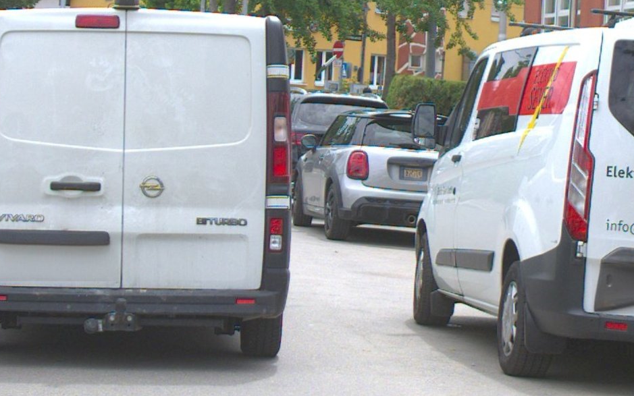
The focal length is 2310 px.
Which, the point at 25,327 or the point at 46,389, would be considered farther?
the point at 25,327

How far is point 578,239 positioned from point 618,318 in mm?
461

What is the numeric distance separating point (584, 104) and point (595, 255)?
2.92 ft

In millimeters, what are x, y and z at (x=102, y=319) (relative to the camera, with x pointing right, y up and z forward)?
(-1102, -620, 11852)

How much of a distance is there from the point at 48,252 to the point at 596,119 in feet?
9.68

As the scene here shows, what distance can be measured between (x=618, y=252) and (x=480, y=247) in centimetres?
251

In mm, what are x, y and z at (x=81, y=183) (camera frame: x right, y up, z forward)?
(-1217, 76, 11922)

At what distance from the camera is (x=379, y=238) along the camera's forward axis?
25421mm

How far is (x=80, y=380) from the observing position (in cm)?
1186

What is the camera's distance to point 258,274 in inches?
473

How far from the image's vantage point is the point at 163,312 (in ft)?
39.0

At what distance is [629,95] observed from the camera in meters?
12.1

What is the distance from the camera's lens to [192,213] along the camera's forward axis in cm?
1199

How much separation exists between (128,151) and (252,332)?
1.33 metres

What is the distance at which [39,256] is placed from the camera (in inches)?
469

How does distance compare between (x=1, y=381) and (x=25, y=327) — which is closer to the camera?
(x=1, y=381)

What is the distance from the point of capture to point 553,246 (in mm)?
12547

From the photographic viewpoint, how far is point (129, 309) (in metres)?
11.9

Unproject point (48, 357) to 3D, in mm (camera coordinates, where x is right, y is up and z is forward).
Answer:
(-1499, -884, 12892)

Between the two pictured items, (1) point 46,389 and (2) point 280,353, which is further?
(2) point 280,353

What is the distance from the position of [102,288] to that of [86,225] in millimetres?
331
